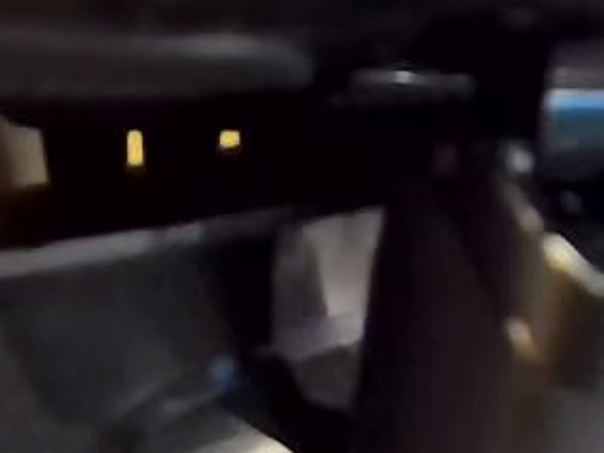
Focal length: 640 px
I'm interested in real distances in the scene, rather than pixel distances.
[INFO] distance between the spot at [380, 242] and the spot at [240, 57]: 2 cm
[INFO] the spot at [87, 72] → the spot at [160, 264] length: 4 cm
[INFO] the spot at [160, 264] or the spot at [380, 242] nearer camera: the spot at [380, 242]
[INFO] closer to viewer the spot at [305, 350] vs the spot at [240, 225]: the spot at [240, 225]
